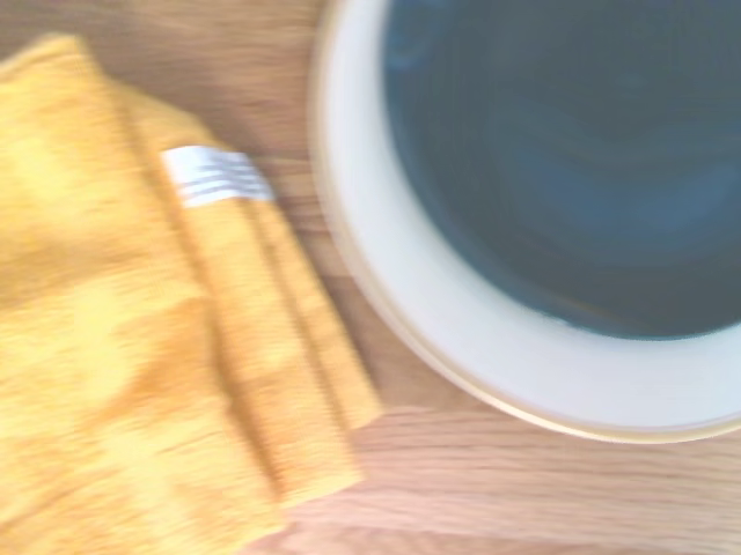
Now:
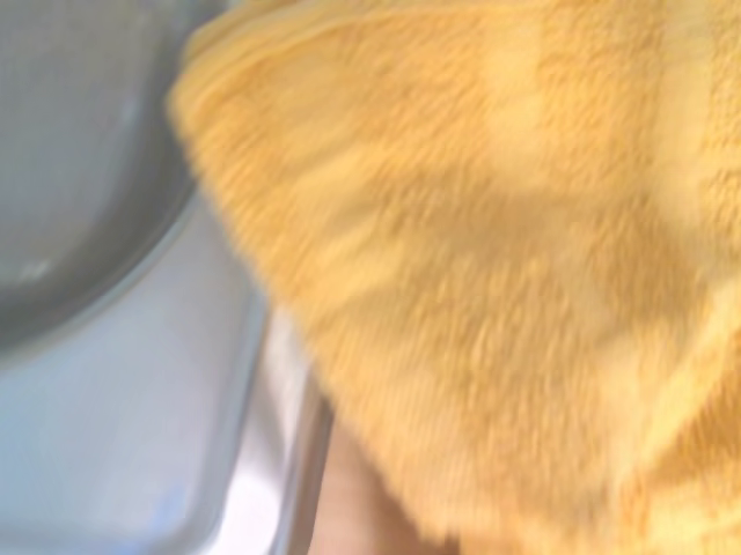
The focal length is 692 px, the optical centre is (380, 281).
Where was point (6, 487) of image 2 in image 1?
out of view
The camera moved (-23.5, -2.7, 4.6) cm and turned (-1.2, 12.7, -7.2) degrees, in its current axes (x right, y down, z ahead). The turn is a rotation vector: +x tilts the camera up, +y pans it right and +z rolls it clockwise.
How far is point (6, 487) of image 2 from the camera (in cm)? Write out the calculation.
Same point in image 1: out of view, so can't triangulate
Estimated depth ≈ 15.8 cm
